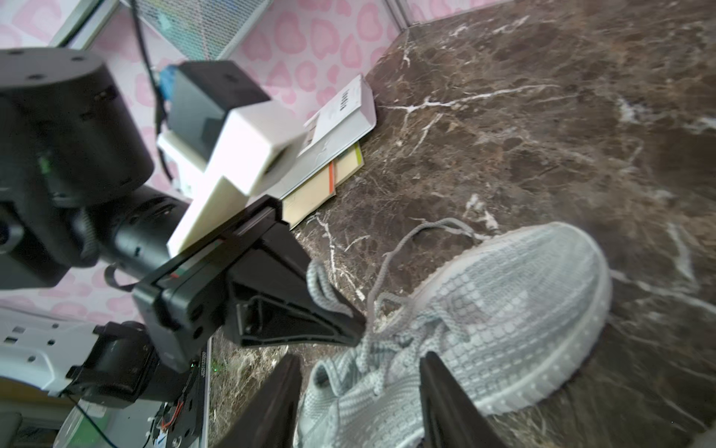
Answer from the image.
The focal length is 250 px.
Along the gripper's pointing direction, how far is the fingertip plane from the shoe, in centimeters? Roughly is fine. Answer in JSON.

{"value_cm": 5}

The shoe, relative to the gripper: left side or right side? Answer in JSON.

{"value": "right"}

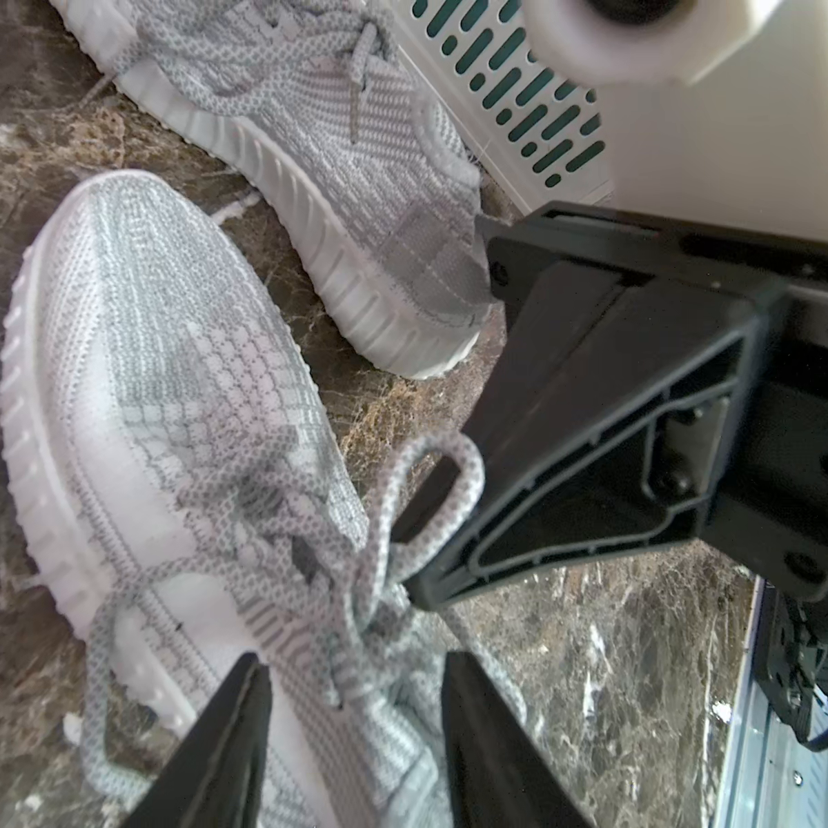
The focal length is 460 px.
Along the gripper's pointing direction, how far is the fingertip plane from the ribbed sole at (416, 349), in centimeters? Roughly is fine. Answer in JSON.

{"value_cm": 12}

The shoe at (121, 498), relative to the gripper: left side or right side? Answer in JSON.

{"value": "left"}

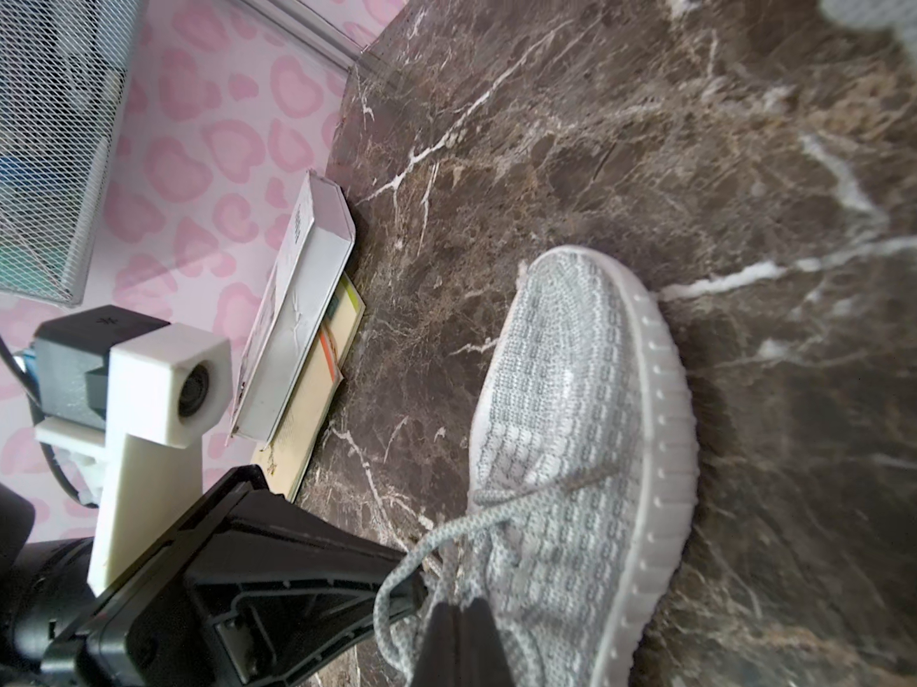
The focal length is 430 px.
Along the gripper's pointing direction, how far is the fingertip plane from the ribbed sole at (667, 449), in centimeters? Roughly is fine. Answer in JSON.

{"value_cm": 5}

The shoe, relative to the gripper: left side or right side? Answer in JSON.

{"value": "right"}

